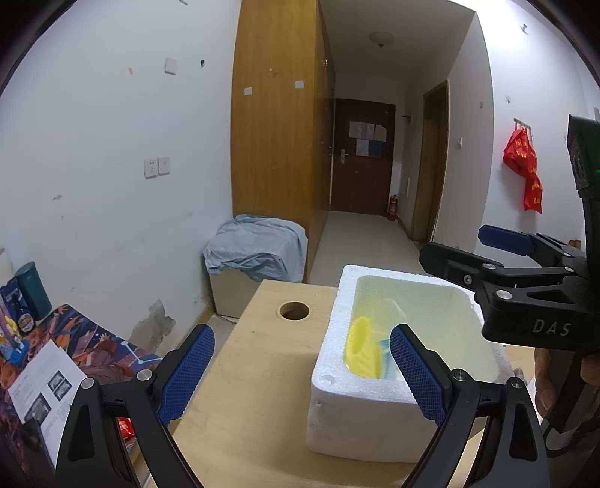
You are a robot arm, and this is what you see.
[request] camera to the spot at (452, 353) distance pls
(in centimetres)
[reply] Roughly 21.9 centimetres.
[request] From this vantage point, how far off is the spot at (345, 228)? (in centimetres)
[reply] 319.1 centimetres.
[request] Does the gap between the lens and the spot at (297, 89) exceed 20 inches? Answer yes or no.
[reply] Yes
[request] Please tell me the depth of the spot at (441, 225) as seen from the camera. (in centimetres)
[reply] It's roughly 195.8 centimetres from the lens.
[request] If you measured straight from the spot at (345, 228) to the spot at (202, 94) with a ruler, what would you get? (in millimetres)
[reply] Looks like 2560 millimetres.
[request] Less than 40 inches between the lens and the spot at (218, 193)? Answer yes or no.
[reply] No
